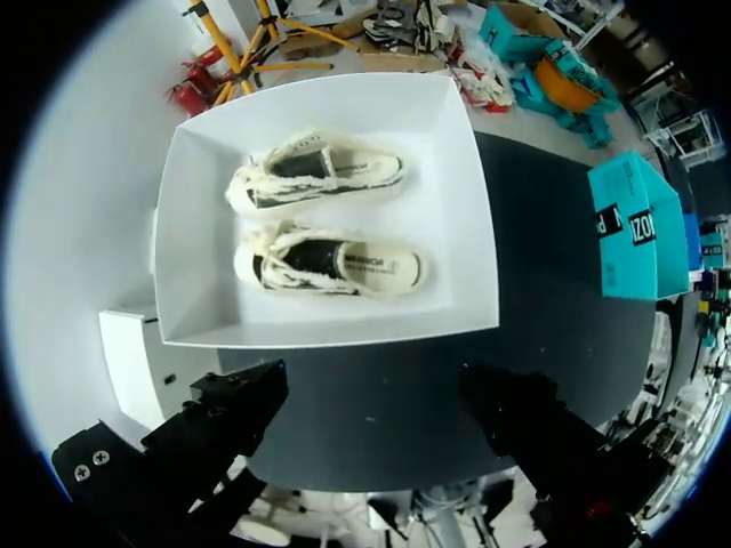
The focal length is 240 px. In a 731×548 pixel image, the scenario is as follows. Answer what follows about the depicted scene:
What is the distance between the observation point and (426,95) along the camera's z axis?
23.6 cm

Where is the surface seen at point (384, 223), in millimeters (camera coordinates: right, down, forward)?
(11, -86, 340)

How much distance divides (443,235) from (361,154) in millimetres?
166

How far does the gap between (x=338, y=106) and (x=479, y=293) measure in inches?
11.63

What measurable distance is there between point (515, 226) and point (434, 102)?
0.236m

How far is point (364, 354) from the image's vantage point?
34.5cm

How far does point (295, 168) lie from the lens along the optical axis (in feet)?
0.870

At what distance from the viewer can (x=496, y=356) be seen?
35.0 cm

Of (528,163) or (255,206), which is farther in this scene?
(528,163)

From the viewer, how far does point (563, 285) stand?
0.352m

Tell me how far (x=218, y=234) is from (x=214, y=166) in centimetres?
11.5

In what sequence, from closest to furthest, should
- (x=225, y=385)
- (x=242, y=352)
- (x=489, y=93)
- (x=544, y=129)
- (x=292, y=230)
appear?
(x=225, y=385) → (x=292, y=230) → (x=242, y=352) → (x=489, y=93) → (x=544, y=129)

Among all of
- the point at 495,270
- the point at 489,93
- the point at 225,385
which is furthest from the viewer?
the point at 489,93

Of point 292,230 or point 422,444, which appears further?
point 422,444

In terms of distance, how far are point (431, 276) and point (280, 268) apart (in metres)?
0.206

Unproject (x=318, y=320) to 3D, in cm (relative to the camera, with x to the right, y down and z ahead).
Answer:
(-8.5, 5.4, 34.2)

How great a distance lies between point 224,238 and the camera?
33.2 cm

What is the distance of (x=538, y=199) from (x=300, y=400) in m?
0.538

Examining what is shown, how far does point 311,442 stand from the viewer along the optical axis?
346mm

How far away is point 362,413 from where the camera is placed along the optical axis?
0.346 metres

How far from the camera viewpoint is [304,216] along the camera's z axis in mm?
337

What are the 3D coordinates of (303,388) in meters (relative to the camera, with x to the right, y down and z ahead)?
(-0.115, 0.167, 0.343)

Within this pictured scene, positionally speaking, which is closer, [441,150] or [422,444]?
[441,150]
